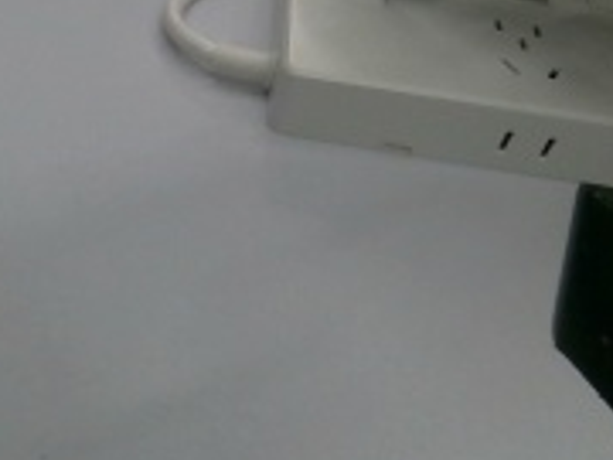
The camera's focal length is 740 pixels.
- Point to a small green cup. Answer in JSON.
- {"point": null}
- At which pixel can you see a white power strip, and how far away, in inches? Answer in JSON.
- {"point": [587, 90], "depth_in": 9.6}
